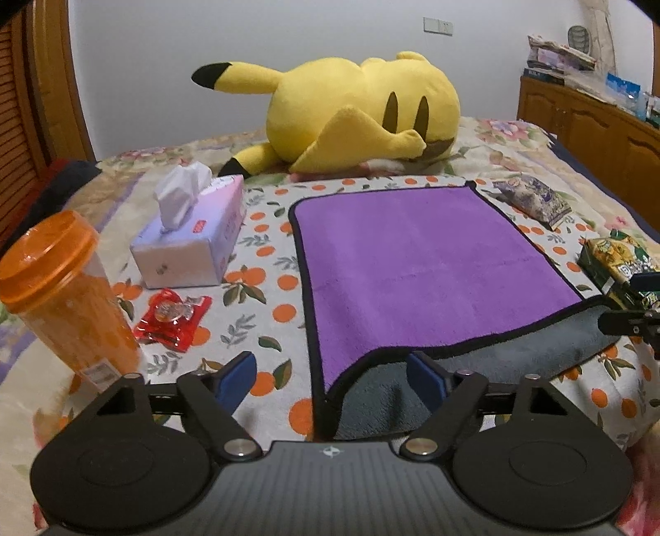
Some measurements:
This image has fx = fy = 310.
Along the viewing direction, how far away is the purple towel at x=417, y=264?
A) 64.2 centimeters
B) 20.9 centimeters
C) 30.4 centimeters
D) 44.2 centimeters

C

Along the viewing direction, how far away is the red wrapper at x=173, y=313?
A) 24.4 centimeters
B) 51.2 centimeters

A

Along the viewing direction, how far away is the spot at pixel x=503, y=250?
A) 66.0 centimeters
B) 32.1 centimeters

B

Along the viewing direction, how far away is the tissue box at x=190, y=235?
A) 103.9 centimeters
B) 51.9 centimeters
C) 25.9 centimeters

C

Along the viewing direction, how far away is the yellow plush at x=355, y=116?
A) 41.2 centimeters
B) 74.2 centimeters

A

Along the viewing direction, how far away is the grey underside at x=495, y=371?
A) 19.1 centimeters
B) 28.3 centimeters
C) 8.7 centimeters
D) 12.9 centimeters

A

